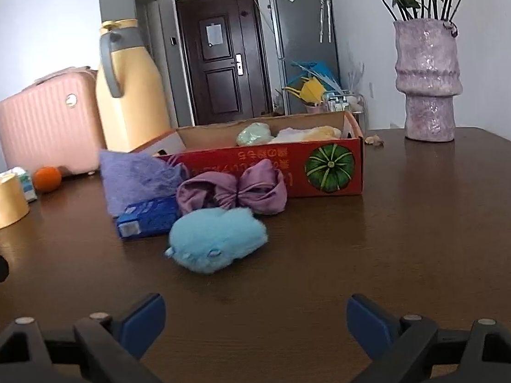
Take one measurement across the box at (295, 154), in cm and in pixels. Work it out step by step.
Physical size ≈ 22.4 cm
Edges: (178, 160), (362, 152)
Apparent size = √((362 − 178)² + (160 − 152)²) = 184 px
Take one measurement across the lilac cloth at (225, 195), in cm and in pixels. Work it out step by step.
Physical size ≈ 11.5 cm
Edges: (179, 206), (284, 183)
Apparent size = √((284 − 179)² + (206 − 183)²) = 107 px
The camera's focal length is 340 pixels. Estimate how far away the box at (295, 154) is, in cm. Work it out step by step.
Depth = focal length × physical size / apparent size = 340 × 22.4 / 184 = 41.4 cm
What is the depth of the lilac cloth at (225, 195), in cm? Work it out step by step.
Depth = focal length × physical size / apparent size = 340 × 11.5 / 107 = 36.5 cm
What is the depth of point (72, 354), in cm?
8.5
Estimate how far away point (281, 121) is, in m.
0.60
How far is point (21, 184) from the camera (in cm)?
57.9
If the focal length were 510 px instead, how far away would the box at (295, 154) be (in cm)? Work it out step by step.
Depth = focal length × physical size / apparent size = 510 × 22.4 / 184 = 62.1 cm
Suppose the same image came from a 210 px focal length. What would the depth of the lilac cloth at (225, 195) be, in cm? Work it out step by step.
Depth = focal length × physical size / apparent size = 210 × 11.5 / 107 = 22.6 cm
